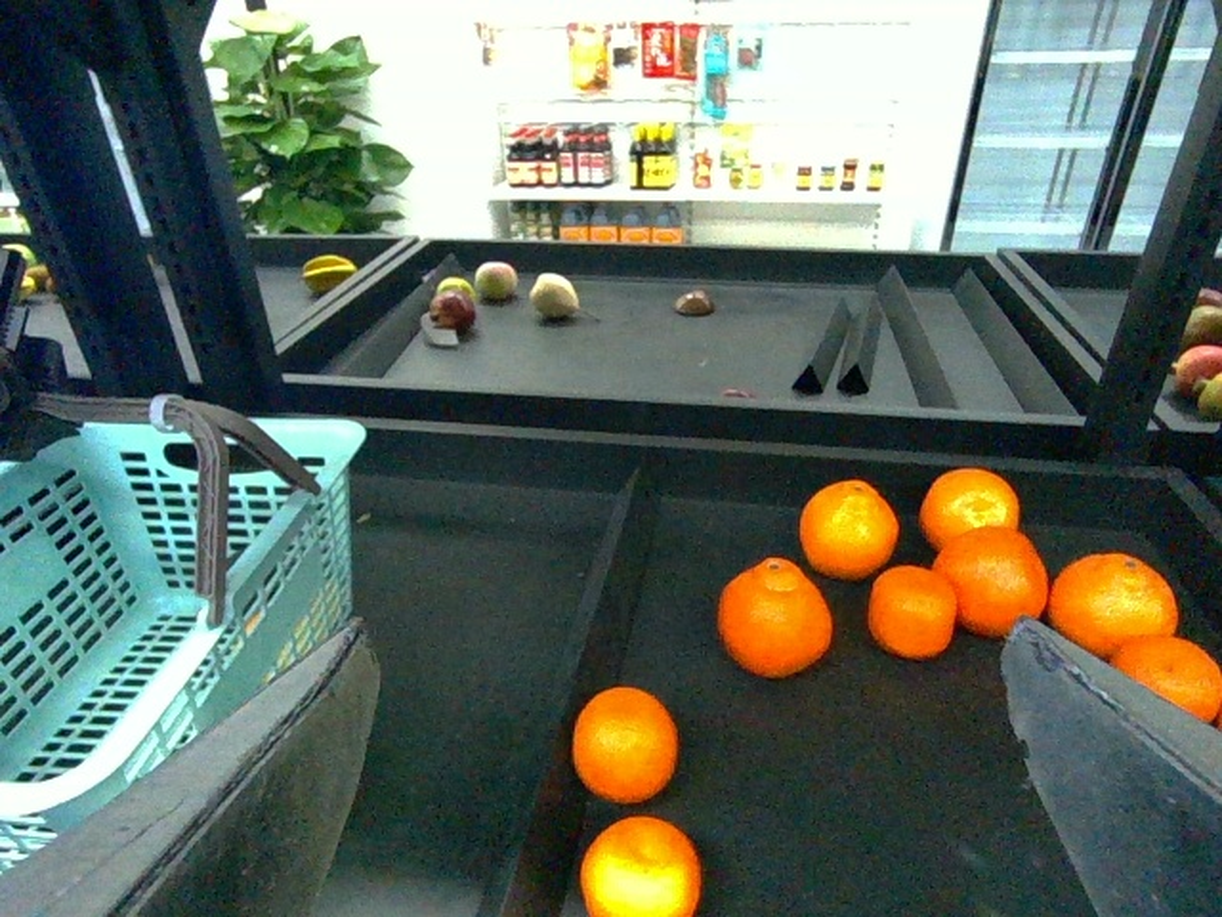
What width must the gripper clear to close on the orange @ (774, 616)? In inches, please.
My estimate is 3.7 in.
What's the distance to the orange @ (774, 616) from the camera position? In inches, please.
About 24.8 in from the camera.
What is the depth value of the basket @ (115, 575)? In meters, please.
It's roughly 0.722 m from the lens.
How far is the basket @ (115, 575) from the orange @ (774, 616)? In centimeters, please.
Estimated: 61.8 cm.
